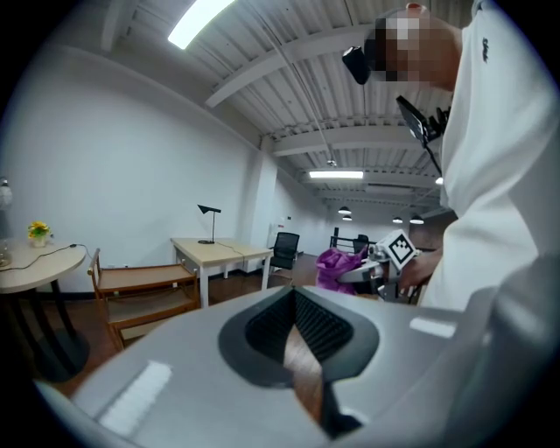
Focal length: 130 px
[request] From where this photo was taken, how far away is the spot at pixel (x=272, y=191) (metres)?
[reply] Roughly 2.66m
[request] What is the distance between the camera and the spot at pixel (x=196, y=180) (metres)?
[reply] Roughly 1.56m
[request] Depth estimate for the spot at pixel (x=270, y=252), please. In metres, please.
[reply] Roughly 1.65m
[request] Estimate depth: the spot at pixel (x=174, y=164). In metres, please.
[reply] Roughly 1.27m
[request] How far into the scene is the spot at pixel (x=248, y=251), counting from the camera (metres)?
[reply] Roughly 1.43m
